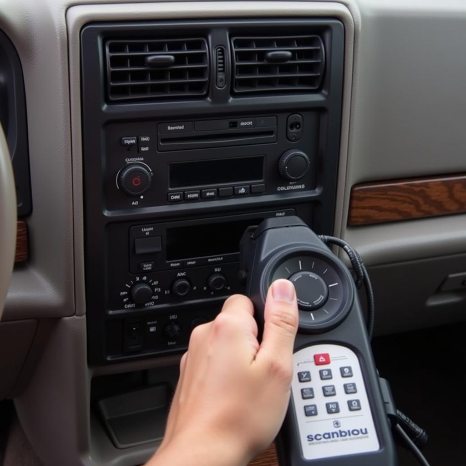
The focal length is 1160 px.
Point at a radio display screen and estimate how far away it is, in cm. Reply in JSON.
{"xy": [216, 172], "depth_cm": 103.5}
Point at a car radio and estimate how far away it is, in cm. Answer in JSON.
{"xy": [210, 159], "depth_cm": 102.6}
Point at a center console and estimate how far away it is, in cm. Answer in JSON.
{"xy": [197, 165], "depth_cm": 102.5}
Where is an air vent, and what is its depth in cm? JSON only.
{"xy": [157, 68], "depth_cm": 97.5}
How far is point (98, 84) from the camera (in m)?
0.958
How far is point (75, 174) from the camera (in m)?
0.974
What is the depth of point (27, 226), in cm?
103.4
